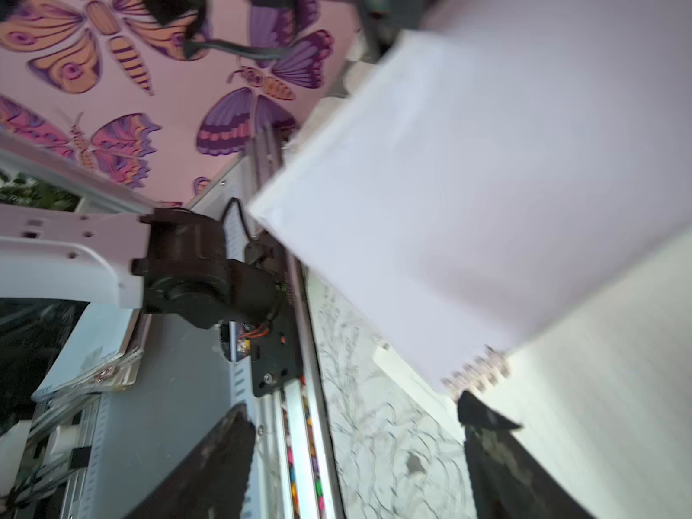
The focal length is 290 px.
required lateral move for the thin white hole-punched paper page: right
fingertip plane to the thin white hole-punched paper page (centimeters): 7.8
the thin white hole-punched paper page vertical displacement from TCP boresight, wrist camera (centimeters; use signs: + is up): 7.6
